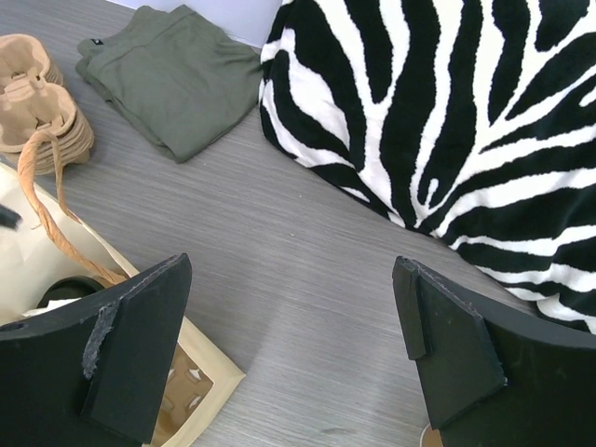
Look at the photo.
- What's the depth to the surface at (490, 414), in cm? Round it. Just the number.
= 8
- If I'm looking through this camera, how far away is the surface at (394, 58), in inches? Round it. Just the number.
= 16
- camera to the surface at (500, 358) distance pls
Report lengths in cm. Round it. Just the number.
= 8
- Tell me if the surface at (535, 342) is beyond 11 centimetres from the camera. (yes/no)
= No
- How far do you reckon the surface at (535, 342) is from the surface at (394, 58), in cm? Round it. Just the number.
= 40
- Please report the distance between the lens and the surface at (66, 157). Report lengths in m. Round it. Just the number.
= 0.48
